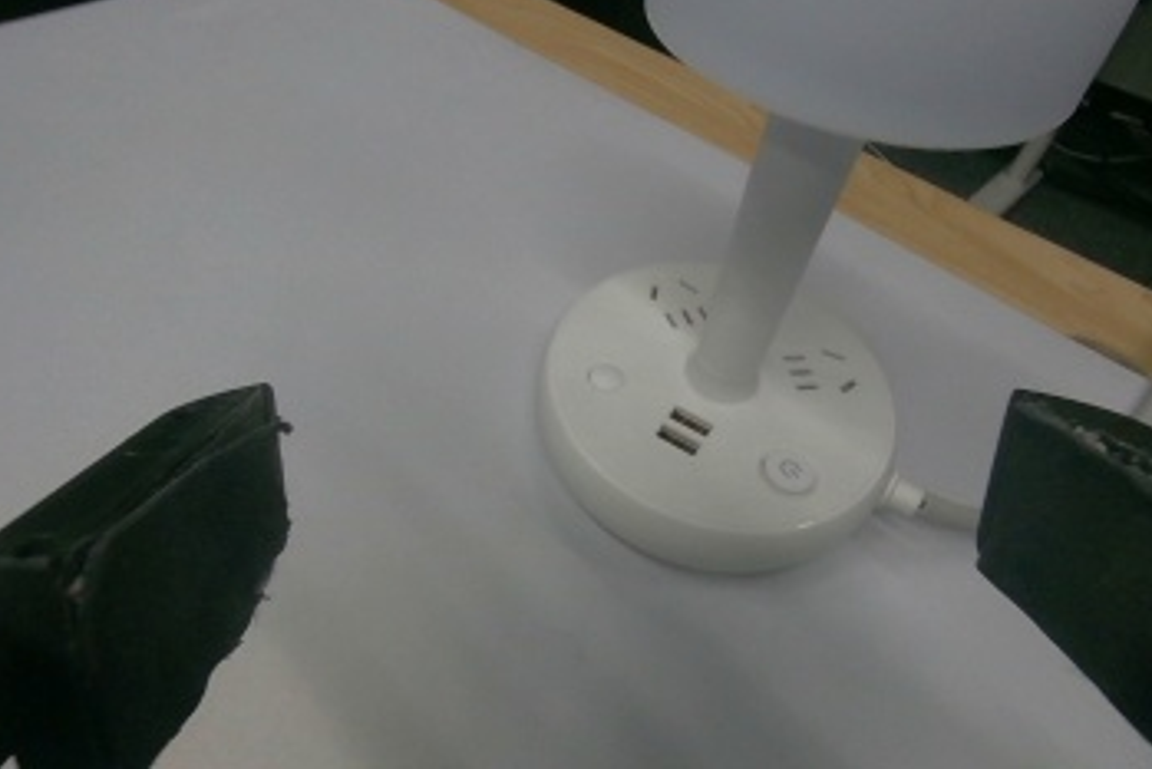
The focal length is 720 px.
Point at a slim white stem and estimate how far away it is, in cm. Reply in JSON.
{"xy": [803, 166], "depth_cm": 16.6}
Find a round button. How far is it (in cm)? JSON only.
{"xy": [787, 473], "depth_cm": 21.1}
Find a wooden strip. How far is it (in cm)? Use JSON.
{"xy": [1090, 301], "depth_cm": 35.5}
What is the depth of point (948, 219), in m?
0.391
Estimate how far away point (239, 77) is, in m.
0.387
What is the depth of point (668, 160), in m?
0.367
